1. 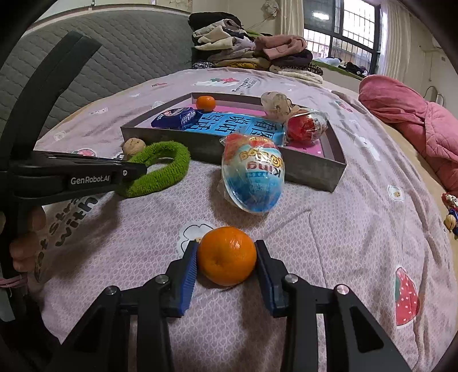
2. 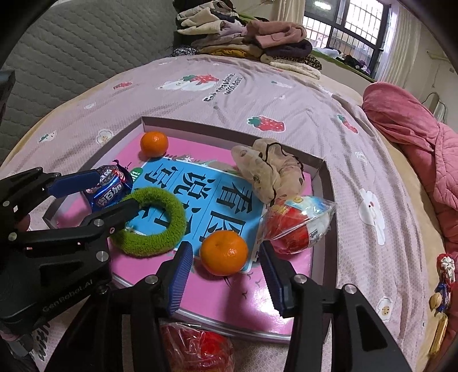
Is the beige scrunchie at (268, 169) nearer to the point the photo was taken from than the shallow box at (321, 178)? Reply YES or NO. YES
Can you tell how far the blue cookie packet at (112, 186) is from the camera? 6.1in
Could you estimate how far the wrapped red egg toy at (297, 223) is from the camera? 4.8in
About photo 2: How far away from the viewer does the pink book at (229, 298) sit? 5.0in
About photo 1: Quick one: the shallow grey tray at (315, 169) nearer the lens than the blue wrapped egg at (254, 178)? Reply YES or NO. NO
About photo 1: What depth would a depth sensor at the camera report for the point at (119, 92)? 22.9in
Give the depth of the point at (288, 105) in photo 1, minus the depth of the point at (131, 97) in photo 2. -4.7in
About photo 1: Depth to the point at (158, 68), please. 31.5in
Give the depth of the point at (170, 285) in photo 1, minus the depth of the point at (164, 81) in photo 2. -13.1in
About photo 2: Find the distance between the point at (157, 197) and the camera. 6.4in
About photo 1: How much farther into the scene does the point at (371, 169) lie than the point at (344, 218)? 2.4in
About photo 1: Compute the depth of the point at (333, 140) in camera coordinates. 8.1in
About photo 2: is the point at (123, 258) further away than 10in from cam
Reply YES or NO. NO
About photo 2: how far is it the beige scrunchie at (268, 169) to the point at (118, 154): 8.6in
